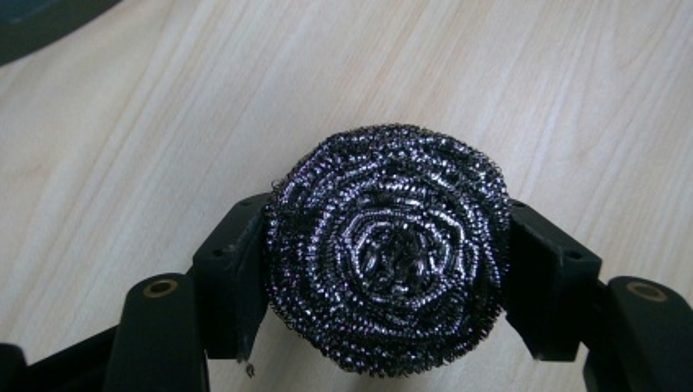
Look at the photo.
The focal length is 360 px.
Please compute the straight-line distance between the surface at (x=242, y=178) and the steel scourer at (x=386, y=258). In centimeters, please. It's about 7.6cm.
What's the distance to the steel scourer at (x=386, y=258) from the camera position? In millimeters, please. Approximately 66mm.
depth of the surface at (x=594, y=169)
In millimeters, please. It's roughly 133mm from the lens.
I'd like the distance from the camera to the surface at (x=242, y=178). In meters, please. Somewhere near 0.125m.
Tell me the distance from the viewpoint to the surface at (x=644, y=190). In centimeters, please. The surface at (x=644, y=190) sits about 13.3cm away.
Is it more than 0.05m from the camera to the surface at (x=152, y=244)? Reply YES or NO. YES
